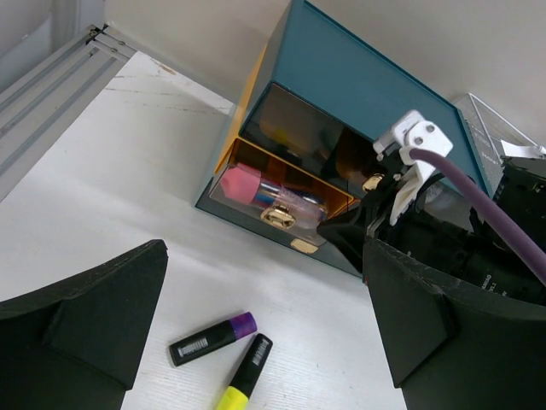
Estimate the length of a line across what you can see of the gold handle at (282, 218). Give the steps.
Actual size ≈ 3.8 cm
Opposite edges: (266, 210), (294, 224)
Size in the image = √((294 - 266)² + (224 - 210)²) = 31 px
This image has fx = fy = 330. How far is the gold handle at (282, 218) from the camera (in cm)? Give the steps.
Depth = focal length × actual size / size in the image = 330 × 3.8 / 31 = 40.5 cm
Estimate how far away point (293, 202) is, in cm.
38.6
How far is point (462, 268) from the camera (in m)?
0.252
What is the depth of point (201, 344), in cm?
36.8
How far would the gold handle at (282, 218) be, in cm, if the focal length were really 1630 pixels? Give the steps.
Depth = focal length × actual size / size in the image = 1630 × 3.8 / 31 = 199.8 cm
